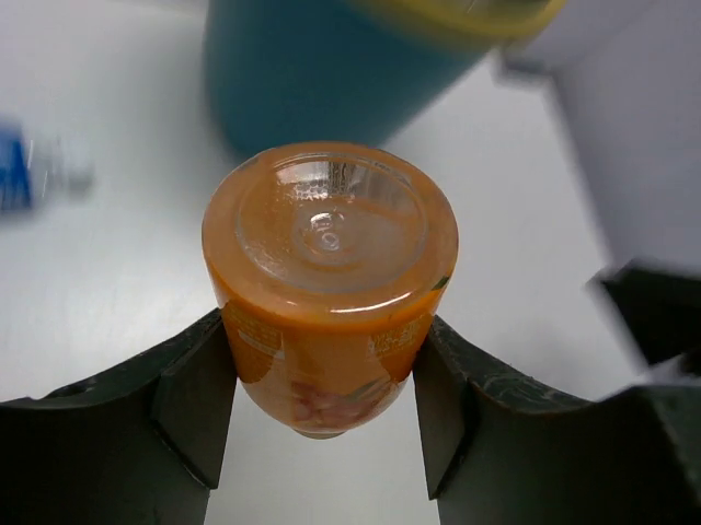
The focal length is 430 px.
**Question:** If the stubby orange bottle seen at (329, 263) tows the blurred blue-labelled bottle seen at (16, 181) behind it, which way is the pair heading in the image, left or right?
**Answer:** right

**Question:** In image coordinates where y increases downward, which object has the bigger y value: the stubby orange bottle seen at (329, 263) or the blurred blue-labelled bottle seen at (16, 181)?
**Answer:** the stubby orange bottle

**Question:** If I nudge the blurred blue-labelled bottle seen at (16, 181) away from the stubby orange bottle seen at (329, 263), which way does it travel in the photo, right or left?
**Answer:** left

